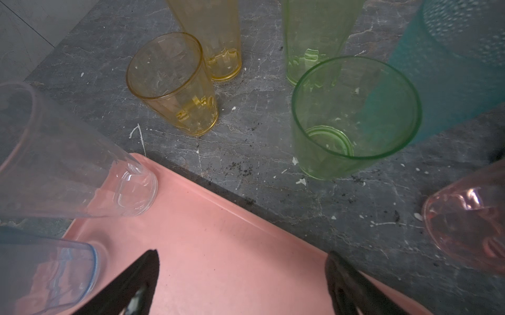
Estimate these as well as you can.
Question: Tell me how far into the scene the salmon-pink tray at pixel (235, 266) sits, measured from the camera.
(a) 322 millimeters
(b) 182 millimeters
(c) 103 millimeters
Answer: (b)

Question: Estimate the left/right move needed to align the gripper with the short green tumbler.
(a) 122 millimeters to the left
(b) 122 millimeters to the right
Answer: (b)

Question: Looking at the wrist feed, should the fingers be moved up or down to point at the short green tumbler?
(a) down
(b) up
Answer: (b)

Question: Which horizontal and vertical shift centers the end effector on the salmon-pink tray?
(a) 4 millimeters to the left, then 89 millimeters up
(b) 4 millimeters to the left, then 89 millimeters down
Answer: (b)

